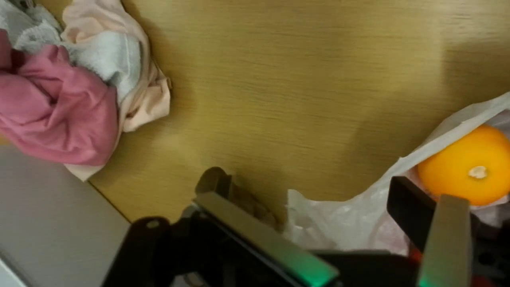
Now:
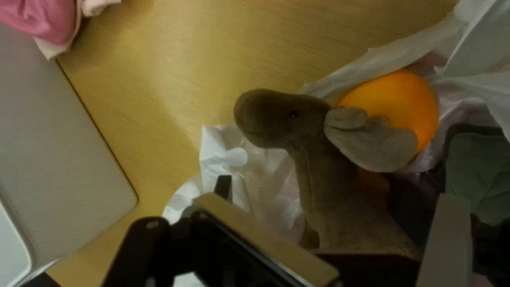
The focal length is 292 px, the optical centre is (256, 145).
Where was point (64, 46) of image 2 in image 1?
[103, 164]
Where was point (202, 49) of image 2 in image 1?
[258, 140]
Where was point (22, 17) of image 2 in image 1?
[67, 150]
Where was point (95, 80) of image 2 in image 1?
[135, 189]
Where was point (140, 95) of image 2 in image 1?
[192, 194]
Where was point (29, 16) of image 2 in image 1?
[74, 148]
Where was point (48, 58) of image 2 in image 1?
[83, 180]
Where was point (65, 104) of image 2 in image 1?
[108, 222]
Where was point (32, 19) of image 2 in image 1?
[77, 149]
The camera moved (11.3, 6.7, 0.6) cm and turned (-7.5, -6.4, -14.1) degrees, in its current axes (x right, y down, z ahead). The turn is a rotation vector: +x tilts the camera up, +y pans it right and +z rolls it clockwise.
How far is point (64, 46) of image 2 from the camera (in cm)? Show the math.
Same point in image 1: (103, 164)
Lens distortion: small
Corrected for the turn = (103, 164) rotated by (7.5, 6.4, 14.1) degrees = (146, 94)
Disparity in x = 146 - 64 = 82 px
Pixels from centre = 146 - 256 = -110 px
Depth = (focal length * move right - pixels from centre * move ahead) / disparity = (292 * 11.3 - (-110) * 0.6) / 82 = (3299.6 - (-66)) / 82 = 3365.6 / 82 = 41.0 cm
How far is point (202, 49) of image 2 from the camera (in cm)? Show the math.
Same point in image 1: (258, 140)
Lens distortion: small
Corrected for the turn = (258, 140) rotated by (7.5, 6.4, 14.1) degrees = (297, 106)
Disparity in x = 297 - 202 = 95 px
Pixels from centre = 297 - 256 = 41 px
Depth = (focal length * move right - pixels from centre * move ahead) / disparity = (292 * 11.3 - 41 * 0.6) / 95 = (3299.6 - 24.6) / 95 = 3275 / 95 = 34.5 cm
